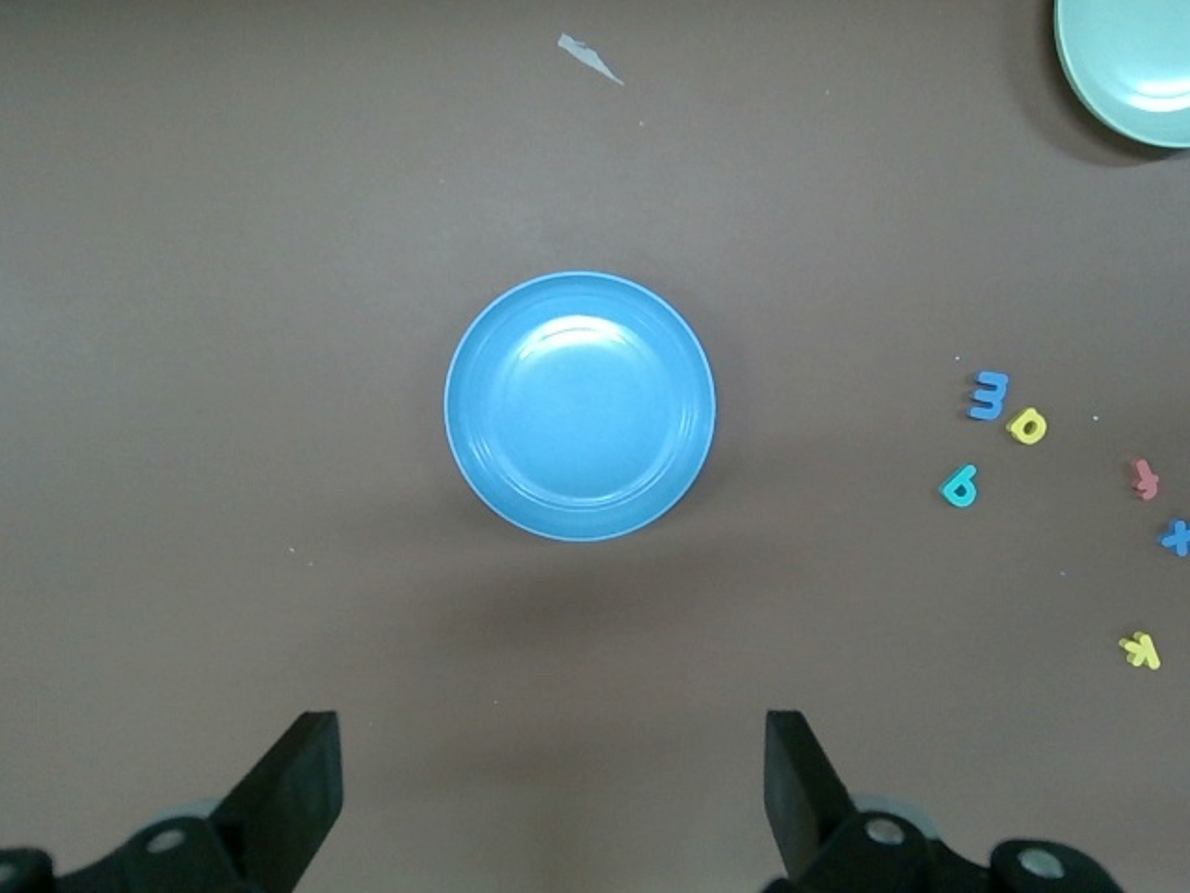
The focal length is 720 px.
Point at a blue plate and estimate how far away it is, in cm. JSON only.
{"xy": [581, 389], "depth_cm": 54.3}
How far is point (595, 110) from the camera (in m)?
0.517
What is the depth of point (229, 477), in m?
0.551
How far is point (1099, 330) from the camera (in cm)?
55.3
